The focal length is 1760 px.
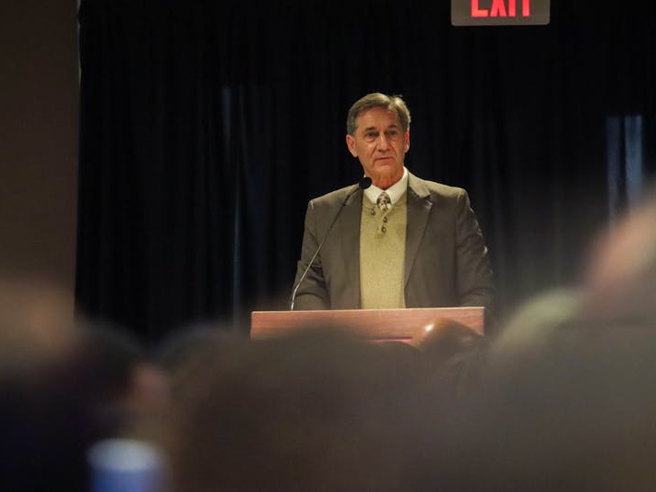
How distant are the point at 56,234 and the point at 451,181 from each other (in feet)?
6.79

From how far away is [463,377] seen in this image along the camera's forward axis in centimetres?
80

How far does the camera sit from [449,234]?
5.87 meters

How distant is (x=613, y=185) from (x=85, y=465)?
802 centimetres

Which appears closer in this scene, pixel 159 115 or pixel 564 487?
pixel 564 487

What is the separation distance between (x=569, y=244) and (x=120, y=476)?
7.94 meters

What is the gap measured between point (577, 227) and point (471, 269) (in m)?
2.88

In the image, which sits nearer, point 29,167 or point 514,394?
point 514,394

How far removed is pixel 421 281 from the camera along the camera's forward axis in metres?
5.69

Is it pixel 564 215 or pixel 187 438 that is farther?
pixel 564 215

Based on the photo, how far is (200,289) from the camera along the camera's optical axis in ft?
29.2

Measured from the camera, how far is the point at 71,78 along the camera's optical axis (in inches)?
364

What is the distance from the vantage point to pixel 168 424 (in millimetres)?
726

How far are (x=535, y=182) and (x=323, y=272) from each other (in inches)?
115

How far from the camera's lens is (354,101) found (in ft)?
29.1

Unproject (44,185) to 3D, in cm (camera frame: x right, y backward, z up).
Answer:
(-146, -909, 31)

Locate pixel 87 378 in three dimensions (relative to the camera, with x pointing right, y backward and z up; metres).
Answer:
(-0.10, -0.73, -0.05)

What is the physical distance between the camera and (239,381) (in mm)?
728

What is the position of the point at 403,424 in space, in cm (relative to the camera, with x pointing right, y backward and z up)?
(3, -73, -7)

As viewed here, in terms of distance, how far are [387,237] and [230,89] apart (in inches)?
131

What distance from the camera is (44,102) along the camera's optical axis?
359 inches
